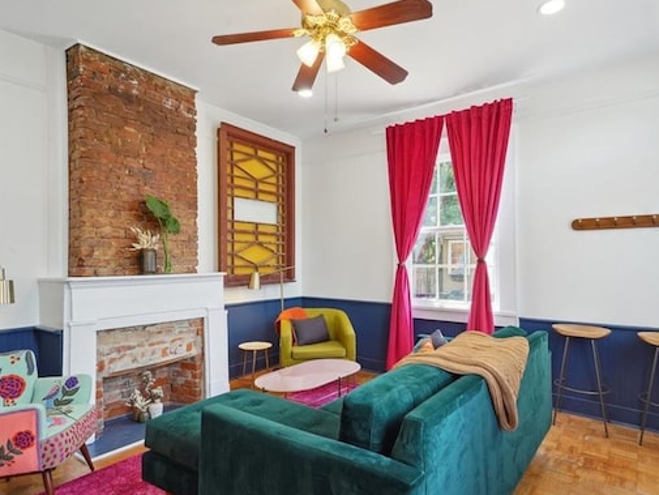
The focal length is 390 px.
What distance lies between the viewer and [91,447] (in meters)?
2.89

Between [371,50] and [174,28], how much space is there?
60.4 inches

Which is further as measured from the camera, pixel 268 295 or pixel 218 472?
pixel 268 295

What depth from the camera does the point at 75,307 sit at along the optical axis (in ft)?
9.44

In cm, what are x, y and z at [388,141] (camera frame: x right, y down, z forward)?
(66, -118, 444)

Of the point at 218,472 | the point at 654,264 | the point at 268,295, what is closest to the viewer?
the point at 218,472

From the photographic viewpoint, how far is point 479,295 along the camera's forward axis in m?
3.75

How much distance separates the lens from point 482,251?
3765 millimetres

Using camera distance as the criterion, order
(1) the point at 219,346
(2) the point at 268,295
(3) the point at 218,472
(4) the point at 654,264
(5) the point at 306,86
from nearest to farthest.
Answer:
(3) the point at 218,472
(5) the point at 306,86
(4) the point at 654,264
(1) the point at 219,346
(2) the point at 268,295

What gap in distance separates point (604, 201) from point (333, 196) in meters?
2.93

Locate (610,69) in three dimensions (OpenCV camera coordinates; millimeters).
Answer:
(2368, -1494, 3290)

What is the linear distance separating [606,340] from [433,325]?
157cm

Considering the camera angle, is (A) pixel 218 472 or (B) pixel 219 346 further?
(B) pixel 219 346

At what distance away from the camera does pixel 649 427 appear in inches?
118

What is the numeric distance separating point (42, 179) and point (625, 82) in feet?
15.6

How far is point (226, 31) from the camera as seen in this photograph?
9.63 ft

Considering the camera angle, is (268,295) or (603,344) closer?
(603,344)

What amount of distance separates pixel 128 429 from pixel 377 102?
379 centimetres

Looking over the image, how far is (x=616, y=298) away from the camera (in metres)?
3.19

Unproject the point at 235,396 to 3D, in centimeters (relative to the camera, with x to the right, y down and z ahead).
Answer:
(-55, 88, 232)

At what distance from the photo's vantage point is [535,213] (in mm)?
3616

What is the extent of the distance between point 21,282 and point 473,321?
3.78 metres

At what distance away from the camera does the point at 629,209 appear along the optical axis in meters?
3.15
